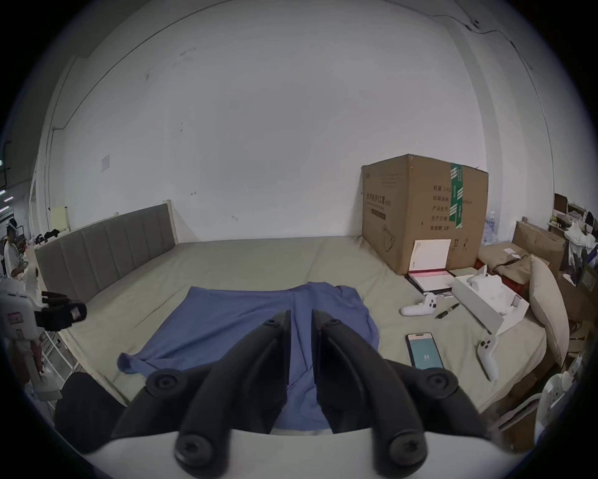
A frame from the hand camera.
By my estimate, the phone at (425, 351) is 303 millimetres from the camera.
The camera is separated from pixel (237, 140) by 1076 millimetres.
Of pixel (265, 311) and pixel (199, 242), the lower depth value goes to pixel (265, 311).
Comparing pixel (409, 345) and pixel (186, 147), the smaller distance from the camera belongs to pixel (409, 345).
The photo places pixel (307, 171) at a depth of 1140 millimetres.
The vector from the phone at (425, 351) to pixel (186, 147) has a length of 1736 millimetres.
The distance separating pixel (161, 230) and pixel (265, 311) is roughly 1158 millimetres.
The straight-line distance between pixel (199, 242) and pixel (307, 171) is 993 millimetres.
